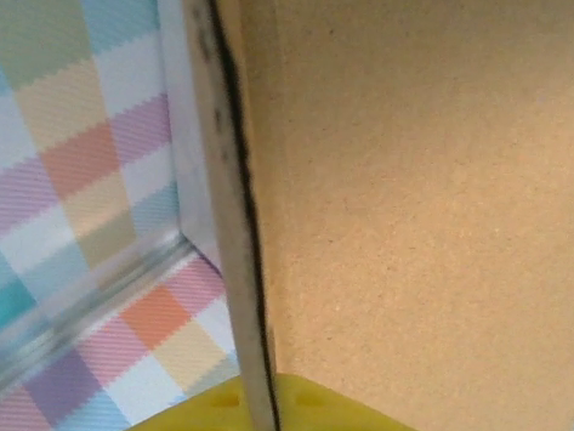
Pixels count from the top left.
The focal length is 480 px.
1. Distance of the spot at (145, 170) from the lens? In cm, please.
65 cm
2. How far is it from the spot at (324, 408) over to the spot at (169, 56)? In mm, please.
512 mm
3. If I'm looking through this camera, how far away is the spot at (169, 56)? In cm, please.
52 cm
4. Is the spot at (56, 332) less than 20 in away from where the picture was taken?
nope
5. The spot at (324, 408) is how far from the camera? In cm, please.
8 cm
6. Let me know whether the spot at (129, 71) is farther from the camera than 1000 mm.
nope
